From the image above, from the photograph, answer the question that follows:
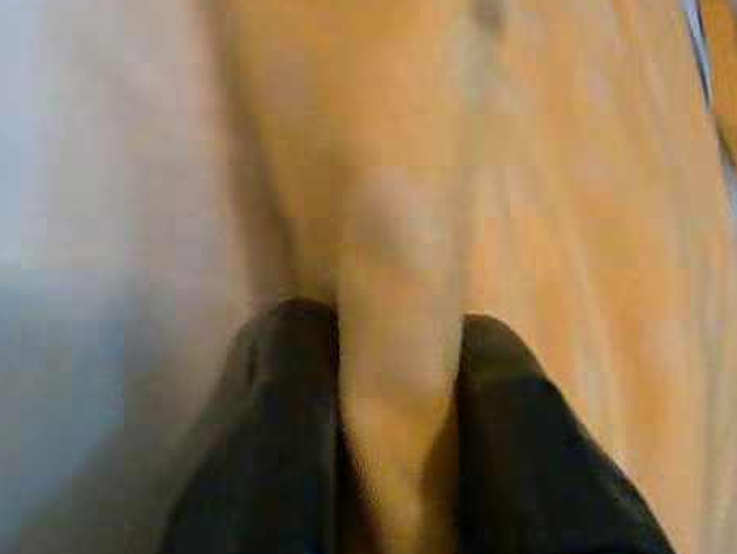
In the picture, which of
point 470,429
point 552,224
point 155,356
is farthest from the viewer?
point 552,224

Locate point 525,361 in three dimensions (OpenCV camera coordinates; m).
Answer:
(0.017, 0.009, 0.074)

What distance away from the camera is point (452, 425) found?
0.236ft

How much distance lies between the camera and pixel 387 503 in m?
0.07

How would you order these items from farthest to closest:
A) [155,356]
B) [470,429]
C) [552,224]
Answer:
[552,224], [155,356], [470,429]

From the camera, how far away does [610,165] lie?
152 mm

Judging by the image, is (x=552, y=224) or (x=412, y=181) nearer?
(x=412, y=181)

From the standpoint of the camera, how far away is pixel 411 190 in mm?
85

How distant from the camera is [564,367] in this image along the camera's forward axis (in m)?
0.12

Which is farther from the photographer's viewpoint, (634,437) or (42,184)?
(634,437)

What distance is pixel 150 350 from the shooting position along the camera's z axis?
0.09m

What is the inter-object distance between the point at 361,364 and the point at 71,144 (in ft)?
0.17

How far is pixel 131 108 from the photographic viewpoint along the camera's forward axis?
0.316 ft

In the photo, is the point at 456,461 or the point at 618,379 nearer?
the point at 456,461

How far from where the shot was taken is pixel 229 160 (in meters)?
0.10

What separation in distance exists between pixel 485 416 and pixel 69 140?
67 mm

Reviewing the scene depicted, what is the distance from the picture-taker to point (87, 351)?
84mm

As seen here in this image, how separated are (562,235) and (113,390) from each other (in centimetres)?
8.7

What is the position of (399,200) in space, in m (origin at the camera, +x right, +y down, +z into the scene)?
(0.004, -0.010, 0.085)

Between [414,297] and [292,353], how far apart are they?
1.6cm

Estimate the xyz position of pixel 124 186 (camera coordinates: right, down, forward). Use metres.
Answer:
(-0.035, -0.013, 0.093)
